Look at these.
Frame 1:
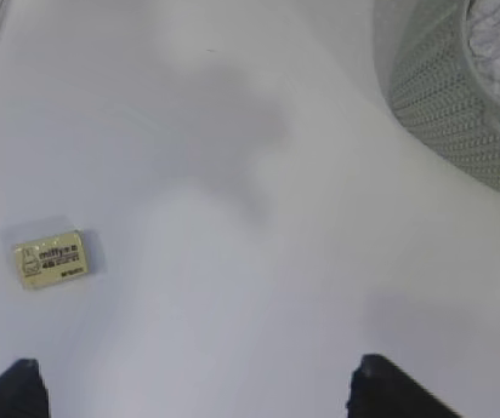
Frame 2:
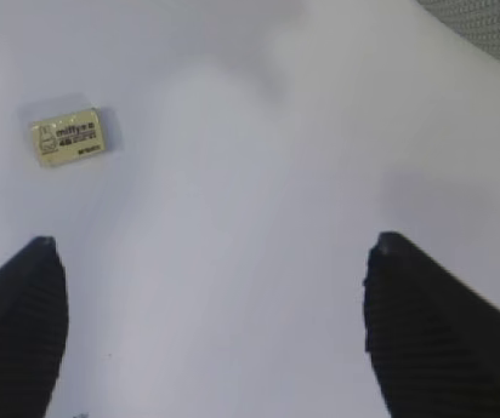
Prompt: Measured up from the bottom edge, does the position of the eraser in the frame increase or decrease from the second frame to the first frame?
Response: decrease

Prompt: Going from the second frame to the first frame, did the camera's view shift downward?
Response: no

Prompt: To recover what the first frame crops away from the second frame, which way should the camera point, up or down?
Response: down

